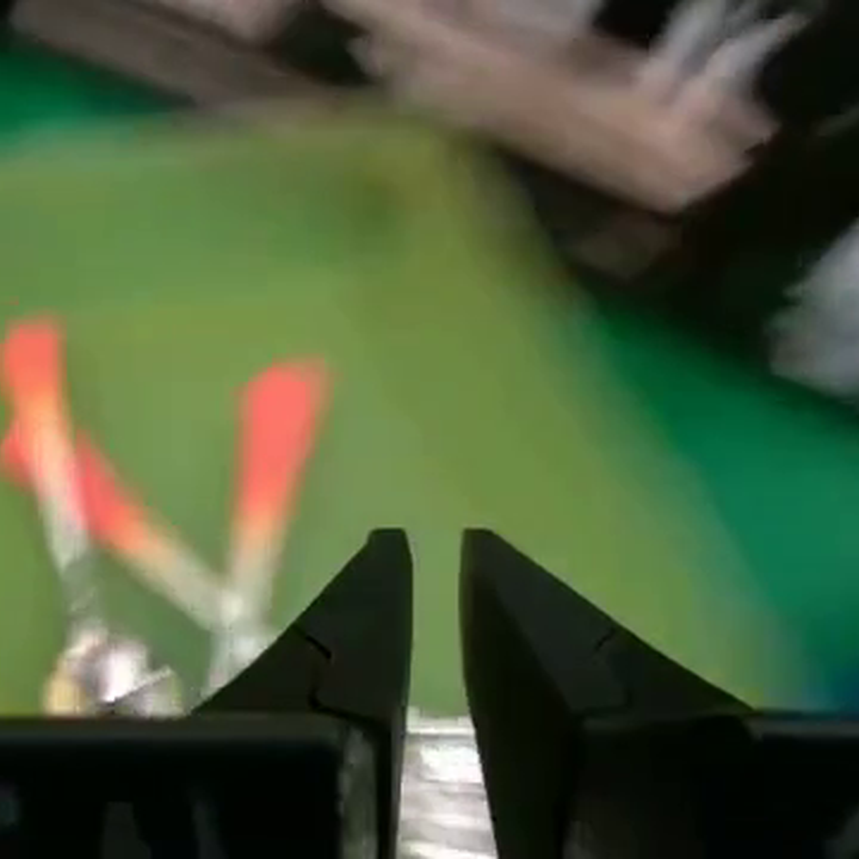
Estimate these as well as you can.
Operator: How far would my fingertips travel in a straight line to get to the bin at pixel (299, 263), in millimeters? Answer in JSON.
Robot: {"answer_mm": 218}
